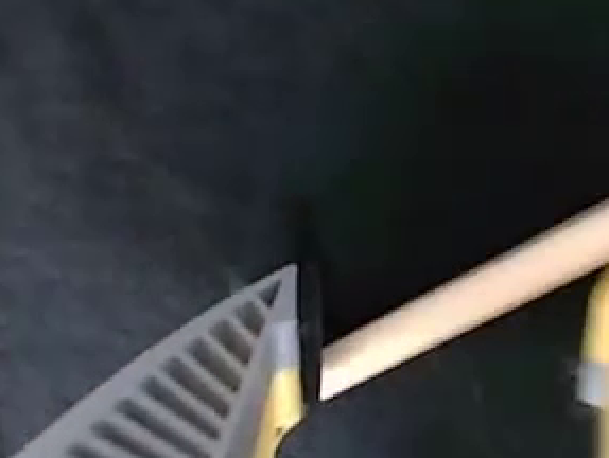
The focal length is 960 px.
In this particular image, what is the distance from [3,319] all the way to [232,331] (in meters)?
0.034

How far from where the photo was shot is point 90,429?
3.89 inches

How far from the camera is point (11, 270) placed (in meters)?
0.125

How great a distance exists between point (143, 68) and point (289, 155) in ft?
0.065

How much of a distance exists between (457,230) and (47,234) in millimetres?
51

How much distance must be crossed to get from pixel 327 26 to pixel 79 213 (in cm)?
3.9

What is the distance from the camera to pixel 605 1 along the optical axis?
0.102m

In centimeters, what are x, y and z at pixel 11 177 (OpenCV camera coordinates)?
(-3.5, -0.6, 11.9)

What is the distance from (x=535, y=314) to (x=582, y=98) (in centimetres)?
3.1

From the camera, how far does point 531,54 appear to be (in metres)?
0.106

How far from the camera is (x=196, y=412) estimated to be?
101 millimetres

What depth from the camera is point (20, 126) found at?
0.115 meters

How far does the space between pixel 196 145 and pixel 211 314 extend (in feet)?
0.066

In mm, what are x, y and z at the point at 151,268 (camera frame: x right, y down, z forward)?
(-19, 5, 124)

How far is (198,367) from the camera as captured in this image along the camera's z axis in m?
0.107

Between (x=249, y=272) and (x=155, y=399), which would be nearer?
(x=155, y=399)

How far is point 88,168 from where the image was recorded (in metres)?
0.118

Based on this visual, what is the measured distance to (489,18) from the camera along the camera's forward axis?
10.4 cm

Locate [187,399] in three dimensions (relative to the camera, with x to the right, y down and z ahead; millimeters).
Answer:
(-12, 17, 102)
